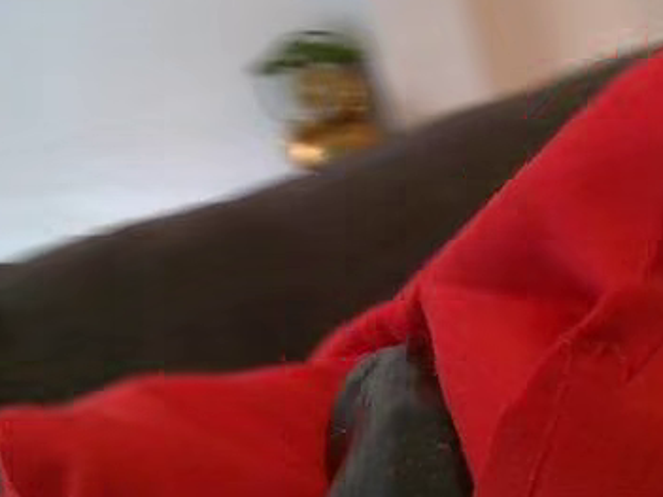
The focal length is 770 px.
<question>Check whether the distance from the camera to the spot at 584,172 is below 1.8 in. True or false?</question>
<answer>false</answer>
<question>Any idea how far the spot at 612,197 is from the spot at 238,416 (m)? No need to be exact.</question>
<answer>~0.06 m</answer>
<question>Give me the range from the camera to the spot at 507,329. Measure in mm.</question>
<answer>~74 mm</answer>
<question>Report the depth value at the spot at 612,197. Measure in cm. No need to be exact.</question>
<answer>~7 cm</answer>
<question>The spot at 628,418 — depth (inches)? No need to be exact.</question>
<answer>~2 in</answer>
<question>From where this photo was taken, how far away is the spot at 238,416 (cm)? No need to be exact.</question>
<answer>~11 cm</answer>
